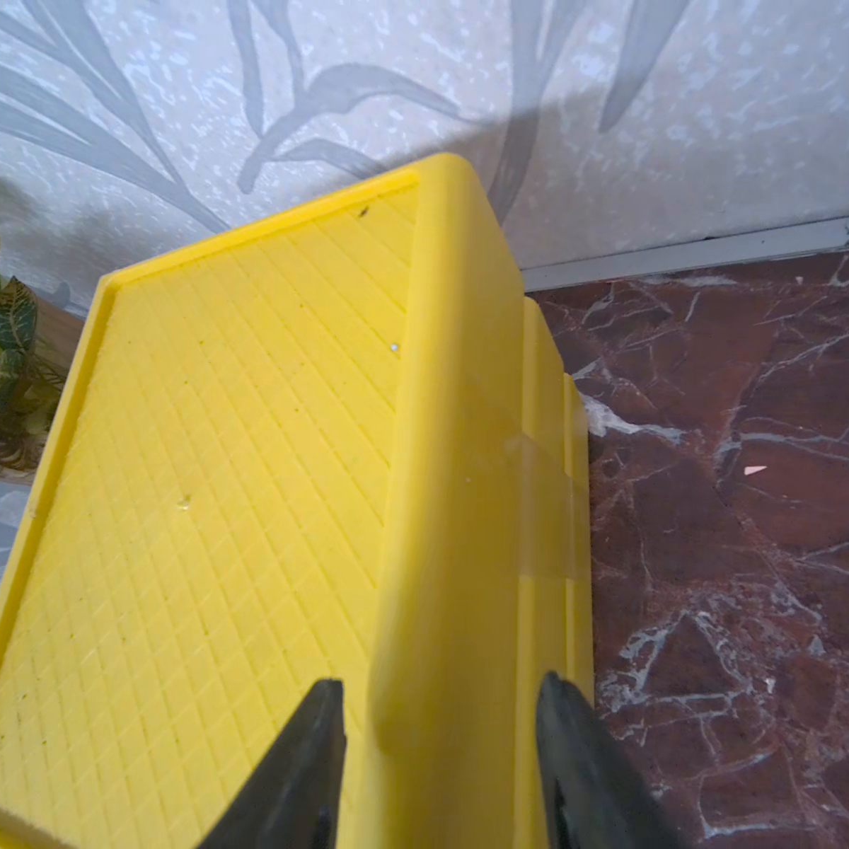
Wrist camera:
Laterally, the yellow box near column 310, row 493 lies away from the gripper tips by 0.039 m left.
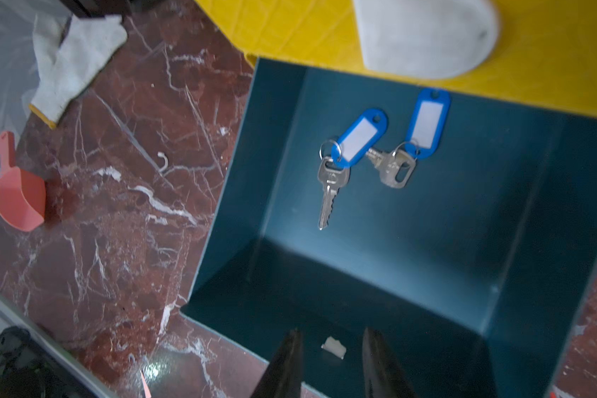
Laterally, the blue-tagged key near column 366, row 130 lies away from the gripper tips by 0.026 m right.
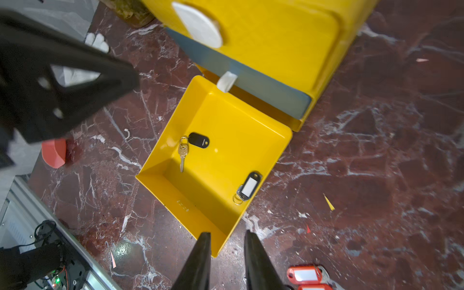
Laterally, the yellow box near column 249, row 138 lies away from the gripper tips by 0.038 m right.
